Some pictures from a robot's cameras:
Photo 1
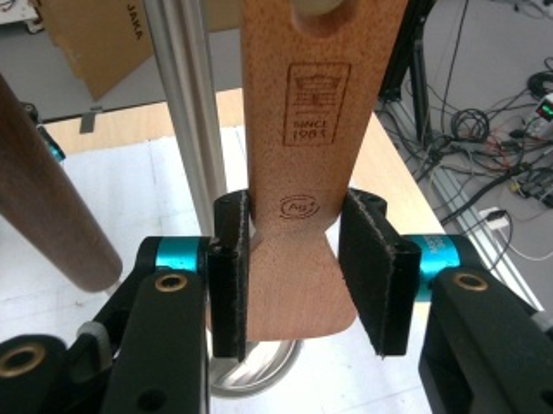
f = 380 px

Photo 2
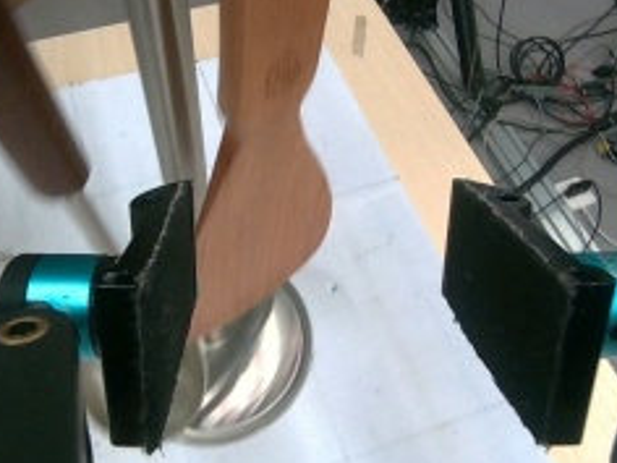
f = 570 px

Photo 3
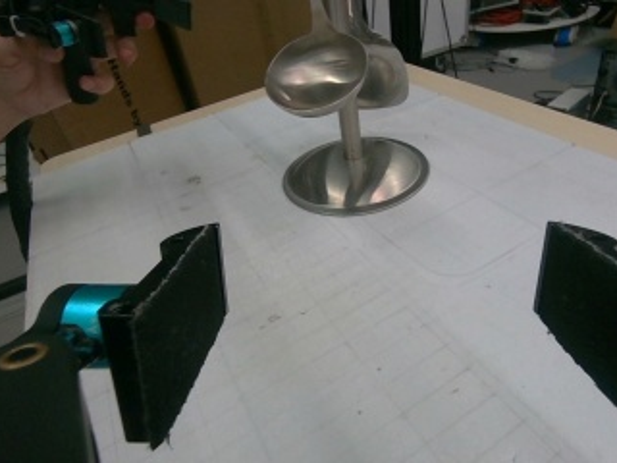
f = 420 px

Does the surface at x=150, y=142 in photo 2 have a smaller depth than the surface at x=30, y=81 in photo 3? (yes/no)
No
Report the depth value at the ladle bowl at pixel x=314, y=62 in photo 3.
30 cm
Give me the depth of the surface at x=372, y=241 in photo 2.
47 cm
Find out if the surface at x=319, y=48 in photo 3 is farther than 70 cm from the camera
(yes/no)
No
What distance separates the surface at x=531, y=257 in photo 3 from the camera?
29 cm
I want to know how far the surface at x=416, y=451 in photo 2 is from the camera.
40 cm
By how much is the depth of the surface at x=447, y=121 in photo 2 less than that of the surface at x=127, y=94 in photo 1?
91 cm
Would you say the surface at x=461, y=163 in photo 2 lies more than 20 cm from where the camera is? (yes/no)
Yes
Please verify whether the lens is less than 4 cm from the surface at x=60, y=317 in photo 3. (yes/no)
No
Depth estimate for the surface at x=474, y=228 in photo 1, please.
121 cm
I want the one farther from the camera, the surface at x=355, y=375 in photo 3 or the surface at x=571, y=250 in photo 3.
The surface at x=355, y=375 in photo 3
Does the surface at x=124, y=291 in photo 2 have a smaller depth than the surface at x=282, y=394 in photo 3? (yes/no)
Yes
